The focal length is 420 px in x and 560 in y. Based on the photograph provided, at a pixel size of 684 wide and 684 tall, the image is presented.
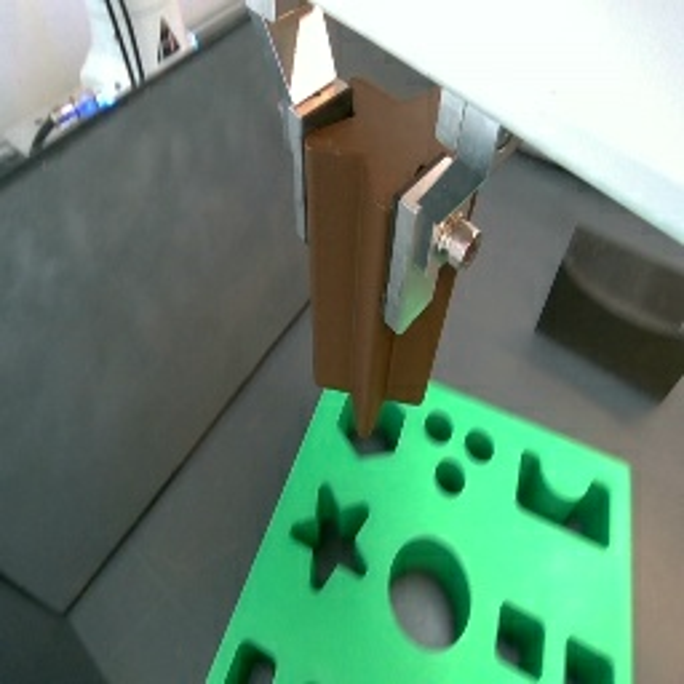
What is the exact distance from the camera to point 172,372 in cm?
36.8

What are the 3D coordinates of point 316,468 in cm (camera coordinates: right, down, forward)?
(-1.3, 6.9, 31.2)

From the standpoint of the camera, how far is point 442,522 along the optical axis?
0.947 ft

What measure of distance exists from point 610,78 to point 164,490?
0.374m

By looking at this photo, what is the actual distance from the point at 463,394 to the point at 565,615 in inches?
6.64

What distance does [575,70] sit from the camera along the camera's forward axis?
0.215 ft

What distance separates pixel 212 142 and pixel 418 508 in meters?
0.310

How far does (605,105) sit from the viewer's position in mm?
64

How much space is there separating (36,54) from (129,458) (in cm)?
71.1

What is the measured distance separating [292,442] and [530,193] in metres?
0.396

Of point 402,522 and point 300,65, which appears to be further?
point 402,522

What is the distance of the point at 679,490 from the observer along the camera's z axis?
345 mm

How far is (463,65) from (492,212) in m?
0.490

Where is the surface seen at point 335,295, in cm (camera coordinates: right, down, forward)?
(0.1, -1.4, 15.7)

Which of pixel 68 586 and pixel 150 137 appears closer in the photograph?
pixel 68 586

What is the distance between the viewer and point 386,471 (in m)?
0.309

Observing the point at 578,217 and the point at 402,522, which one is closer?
the point at 402,522

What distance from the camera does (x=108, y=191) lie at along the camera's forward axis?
13.61 inches

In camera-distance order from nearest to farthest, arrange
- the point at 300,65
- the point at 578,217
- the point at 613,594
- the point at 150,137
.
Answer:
the point at 300,65 → the point at 613,594 → the point at 150,137 → the point at 578,217

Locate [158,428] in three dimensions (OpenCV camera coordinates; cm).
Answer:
(-15.0, 5.4, 35.8)

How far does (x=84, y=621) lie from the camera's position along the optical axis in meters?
0.313

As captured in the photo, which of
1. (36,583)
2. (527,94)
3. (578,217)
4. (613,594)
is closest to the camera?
(527,94)

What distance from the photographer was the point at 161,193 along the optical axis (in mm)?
370
